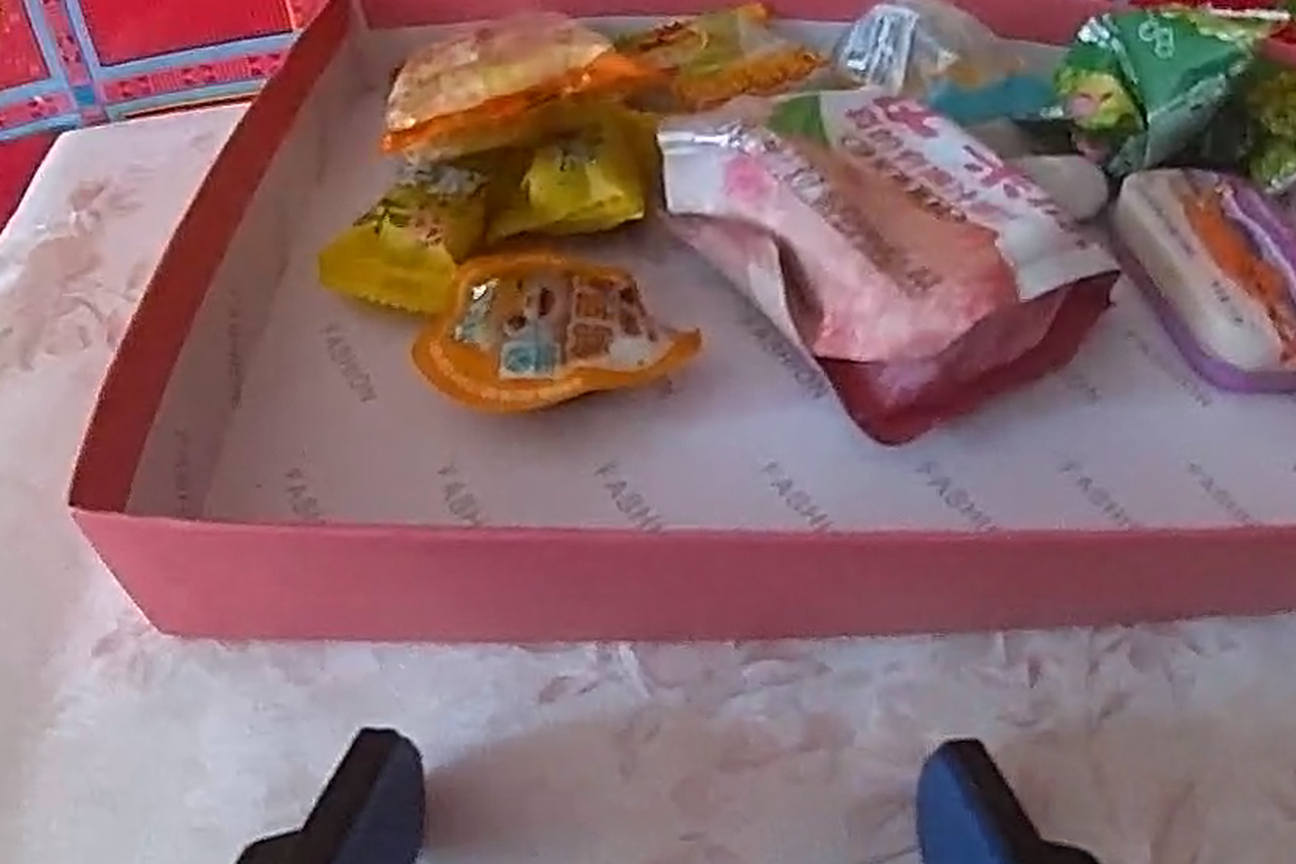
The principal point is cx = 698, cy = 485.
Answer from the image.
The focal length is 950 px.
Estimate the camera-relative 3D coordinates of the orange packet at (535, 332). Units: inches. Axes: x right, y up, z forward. (-0.8, 1.1, 5.8)
